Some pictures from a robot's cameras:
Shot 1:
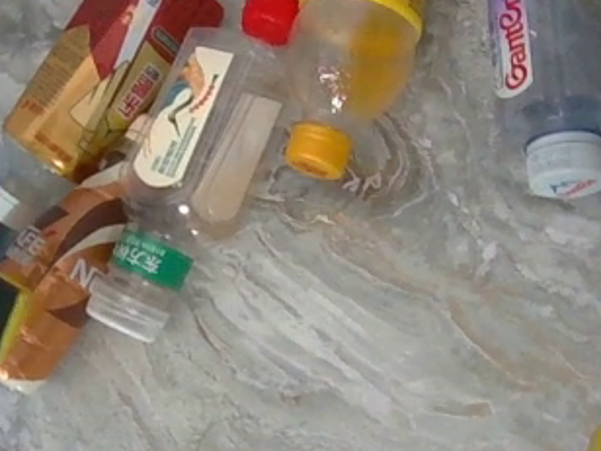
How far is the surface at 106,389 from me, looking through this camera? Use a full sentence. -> The camera is separated from the surface at 106,389 by 41.5cm.
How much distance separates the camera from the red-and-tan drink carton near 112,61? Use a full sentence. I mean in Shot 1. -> Looking through the camera, the red-and-tan drink carton near 112,61 is about 41.2cm away.
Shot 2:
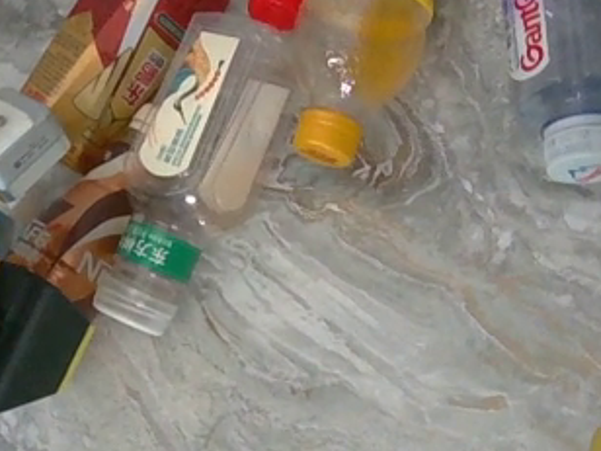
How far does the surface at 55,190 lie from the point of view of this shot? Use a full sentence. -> From the lens, the surface at 55,190 is about 43.7cm away.
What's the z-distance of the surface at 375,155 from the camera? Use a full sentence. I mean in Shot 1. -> The surface at 375,155 appears at a camera distance of 39.7cm.
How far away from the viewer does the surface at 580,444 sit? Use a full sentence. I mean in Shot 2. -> The camera sees the surface at 580,444 at a depth of 31.0cm.
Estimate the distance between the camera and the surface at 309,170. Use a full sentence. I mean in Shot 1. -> The z-distance from the camera to the surface at 309,170 is 37.3cm.
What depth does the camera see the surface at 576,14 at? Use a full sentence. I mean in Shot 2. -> The camera sees the surface at 576,14 at a depth of 30.8cm.
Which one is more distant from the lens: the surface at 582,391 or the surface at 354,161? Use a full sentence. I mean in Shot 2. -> Of the surface at 582,391 and the surface at 354,161, the camera is farther from the surface at 354,161.
